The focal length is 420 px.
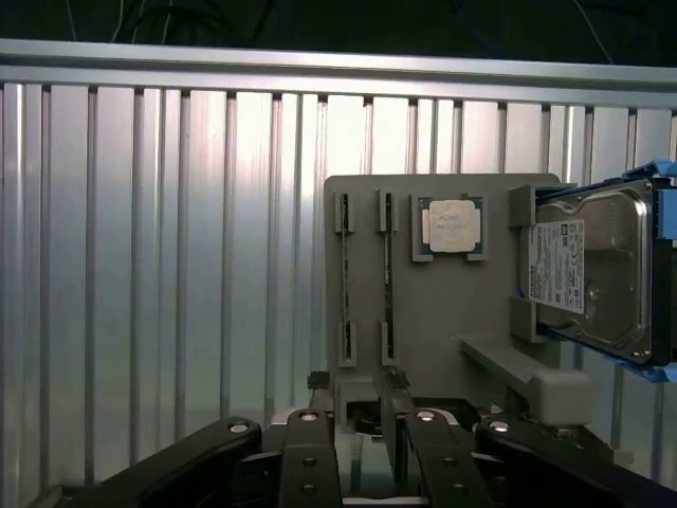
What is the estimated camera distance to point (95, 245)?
360mm

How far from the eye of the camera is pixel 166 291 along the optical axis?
0.363 meters

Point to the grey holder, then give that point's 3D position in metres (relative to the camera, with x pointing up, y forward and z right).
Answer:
(445, 307), at (-0.042, 0.360, 0.094)

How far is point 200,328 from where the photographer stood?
14.32 inches

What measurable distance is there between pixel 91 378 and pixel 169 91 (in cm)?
26.0

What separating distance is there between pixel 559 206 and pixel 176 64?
0.331 m

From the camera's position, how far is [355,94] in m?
0.364

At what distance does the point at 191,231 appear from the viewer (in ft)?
1.189

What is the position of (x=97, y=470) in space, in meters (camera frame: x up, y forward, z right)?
(-0.187, 0.364, -0.212)

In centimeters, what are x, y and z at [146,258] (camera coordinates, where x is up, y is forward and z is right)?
(0.0, 36.2, -16.6)

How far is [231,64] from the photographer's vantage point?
0.358 m

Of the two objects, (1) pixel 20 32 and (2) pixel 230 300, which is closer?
(2) pixel 230 300

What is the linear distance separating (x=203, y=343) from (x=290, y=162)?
0.175 meters

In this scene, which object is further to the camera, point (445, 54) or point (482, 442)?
point (445, 54)

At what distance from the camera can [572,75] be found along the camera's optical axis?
366 millimetres

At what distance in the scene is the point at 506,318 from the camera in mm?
362

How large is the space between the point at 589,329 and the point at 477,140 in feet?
0.612

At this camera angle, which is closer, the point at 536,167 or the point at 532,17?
the point at 536,167
